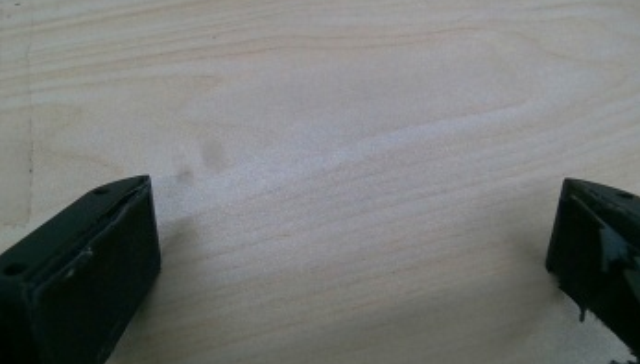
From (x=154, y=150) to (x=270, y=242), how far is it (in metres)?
0.041

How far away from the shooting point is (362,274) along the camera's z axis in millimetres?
97

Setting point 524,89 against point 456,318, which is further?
point 524,89

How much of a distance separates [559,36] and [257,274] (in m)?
0.116

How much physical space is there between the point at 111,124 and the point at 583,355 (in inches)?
5.17

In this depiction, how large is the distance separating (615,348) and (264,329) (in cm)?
7.6

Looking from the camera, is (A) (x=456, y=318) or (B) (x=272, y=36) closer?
(A) (x=456, y=318)

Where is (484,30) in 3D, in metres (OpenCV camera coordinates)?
(0.051, -0.047, 0.124)

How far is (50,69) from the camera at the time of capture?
11.7 cm

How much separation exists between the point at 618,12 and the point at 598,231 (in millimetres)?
95

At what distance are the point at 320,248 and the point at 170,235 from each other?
0.038 metres

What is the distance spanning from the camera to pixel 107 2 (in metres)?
0.126

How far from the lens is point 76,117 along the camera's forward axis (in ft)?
0.364

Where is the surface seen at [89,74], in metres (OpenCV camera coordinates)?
(-0.068, -0.032, 0.116)

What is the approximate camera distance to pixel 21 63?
117mm

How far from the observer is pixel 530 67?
0.119 m

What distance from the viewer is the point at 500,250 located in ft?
0.326

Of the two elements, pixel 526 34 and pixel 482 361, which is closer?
pixel 482 361

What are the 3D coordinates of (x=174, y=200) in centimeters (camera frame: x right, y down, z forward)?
(-3.8, 0.5, 10.3)

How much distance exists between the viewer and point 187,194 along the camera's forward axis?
10.3cm

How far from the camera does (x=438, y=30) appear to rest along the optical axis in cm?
12.3
